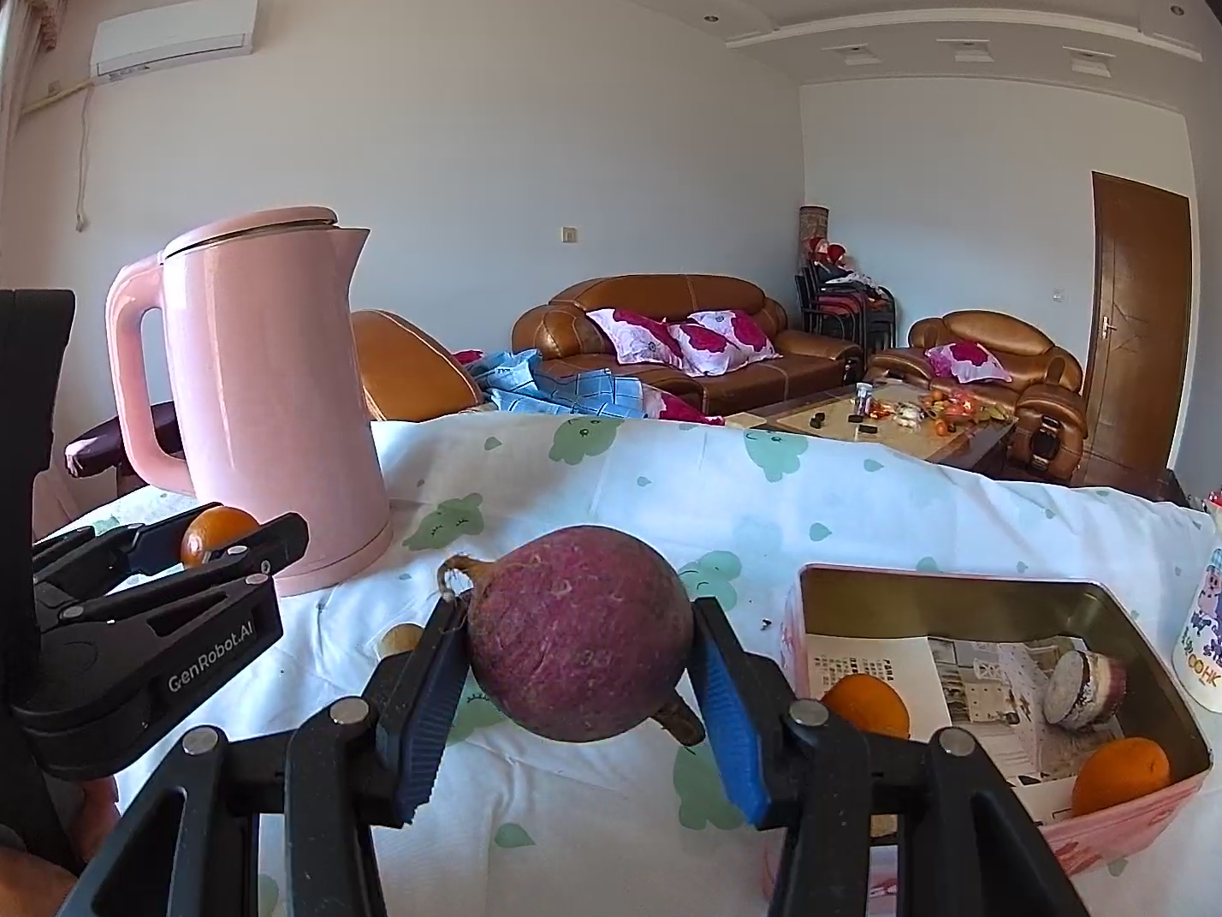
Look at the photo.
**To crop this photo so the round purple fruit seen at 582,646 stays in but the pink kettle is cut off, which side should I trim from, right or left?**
left

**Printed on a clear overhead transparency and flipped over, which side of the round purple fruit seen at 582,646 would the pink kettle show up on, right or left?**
right

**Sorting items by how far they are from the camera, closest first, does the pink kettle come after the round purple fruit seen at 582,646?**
yes

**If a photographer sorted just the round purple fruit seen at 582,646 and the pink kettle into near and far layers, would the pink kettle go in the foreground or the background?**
the background

